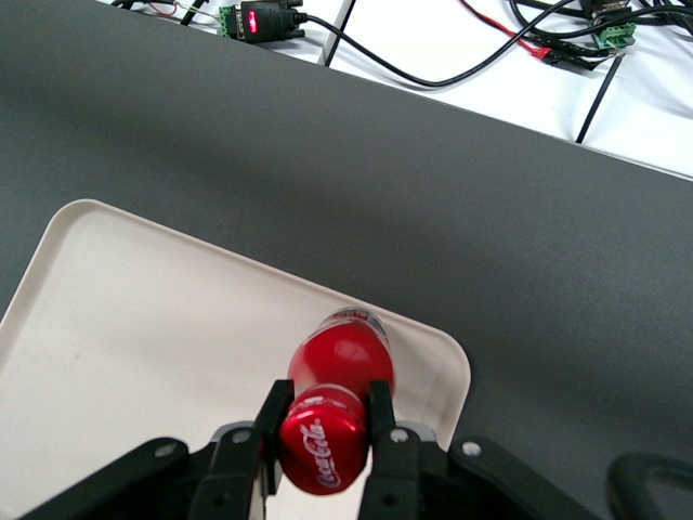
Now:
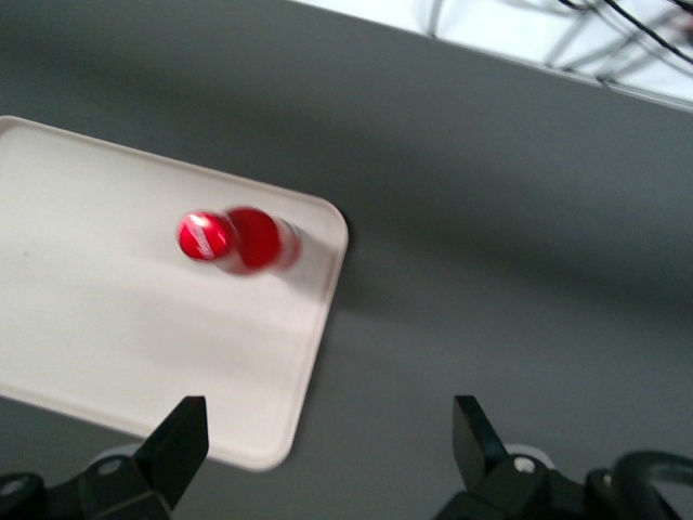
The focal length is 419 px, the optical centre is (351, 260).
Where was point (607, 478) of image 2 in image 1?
on the gripper
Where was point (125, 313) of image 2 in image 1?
hidden
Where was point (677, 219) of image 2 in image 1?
out of view
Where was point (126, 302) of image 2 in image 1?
[181, 432]
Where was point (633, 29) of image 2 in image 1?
out of view
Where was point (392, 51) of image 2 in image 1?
[534, 158]
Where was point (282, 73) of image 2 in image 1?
[400, 173]
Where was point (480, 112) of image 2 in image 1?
[643, 237]
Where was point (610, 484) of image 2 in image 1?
on the gripper
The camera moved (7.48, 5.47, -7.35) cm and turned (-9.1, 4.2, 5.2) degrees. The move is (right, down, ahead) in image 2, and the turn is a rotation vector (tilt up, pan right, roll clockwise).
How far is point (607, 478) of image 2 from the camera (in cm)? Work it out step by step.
Match in image 1: it moves with the camera, so can't triangulate
Depth ≈ 9.0 cm
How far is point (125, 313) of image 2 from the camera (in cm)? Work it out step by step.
Match in image 1: hidden, so can't triangulate
Depth ≈ 41.3 cm
